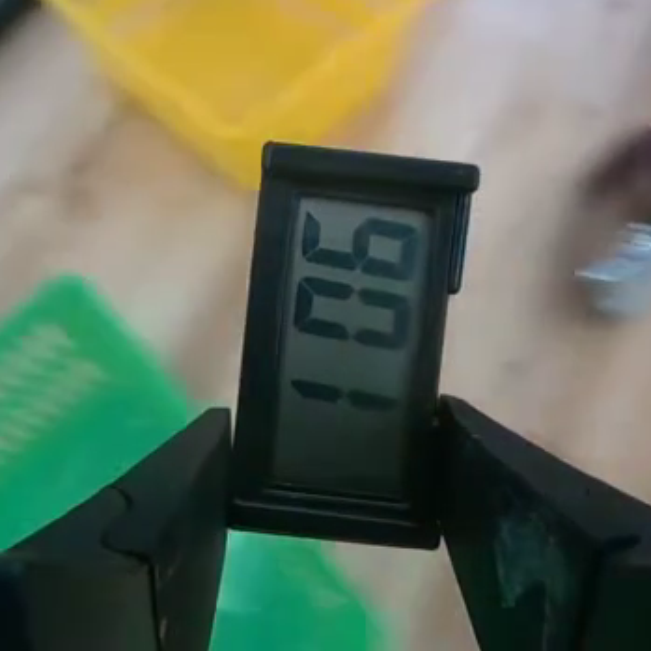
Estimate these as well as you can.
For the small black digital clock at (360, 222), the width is 3.1 centimetres.
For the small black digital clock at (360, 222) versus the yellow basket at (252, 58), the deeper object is the yellow basket.
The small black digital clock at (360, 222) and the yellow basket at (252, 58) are 25.1 centimetres apart.
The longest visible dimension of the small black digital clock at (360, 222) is 5.9 centimetres.
